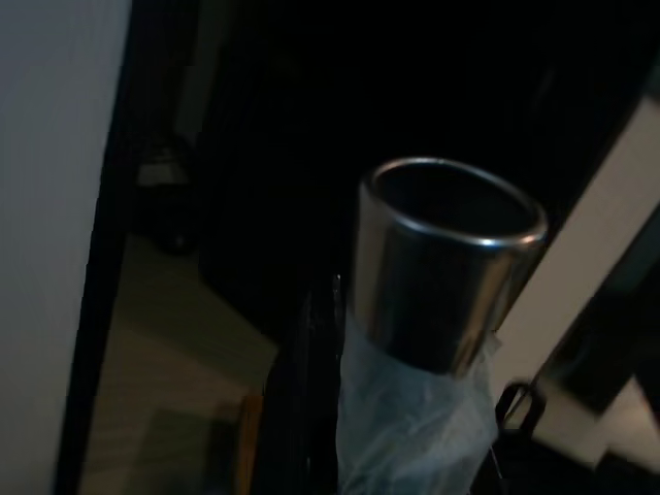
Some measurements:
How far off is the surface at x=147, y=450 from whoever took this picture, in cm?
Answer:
~79.3 cm.
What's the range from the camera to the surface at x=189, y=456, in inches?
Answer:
~32.0 in.
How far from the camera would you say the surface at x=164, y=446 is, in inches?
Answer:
~31.9 in.
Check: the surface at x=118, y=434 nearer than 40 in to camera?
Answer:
Yes.
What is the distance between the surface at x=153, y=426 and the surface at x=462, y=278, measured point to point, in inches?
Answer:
~36.6 in.
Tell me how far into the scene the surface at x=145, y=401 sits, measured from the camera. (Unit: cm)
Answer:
~87.6 cm.
